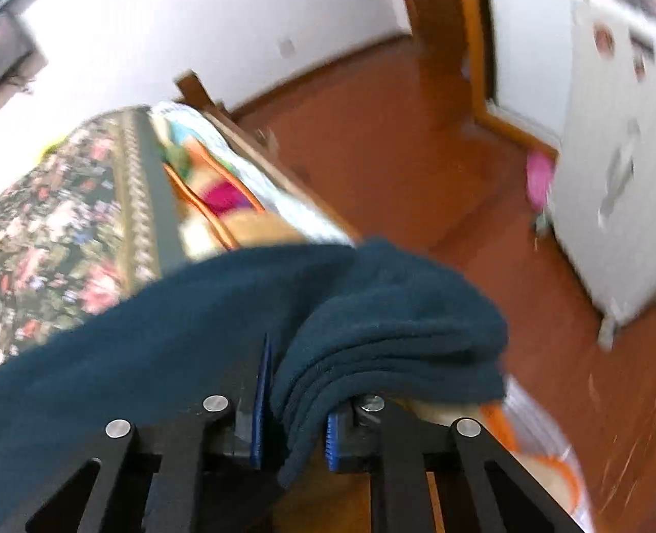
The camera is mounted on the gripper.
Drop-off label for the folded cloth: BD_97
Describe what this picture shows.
A black two-jawed gripper holds a folded dark teal cloth over a bed in a room with a reddish-brown floor and a white cabinet-like object.
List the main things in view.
There is a dark teal cloth, a black gripper, a bed with patterned fabrics, a reddish-brown floor, a white wall and a white cabinet-like object.
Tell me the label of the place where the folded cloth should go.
The folded cloth should go to BD_97.
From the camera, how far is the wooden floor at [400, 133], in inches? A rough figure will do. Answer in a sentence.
I'd estimate 43 inches.
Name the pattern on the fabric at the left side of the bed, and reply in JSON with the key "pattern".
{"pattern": "floral"}
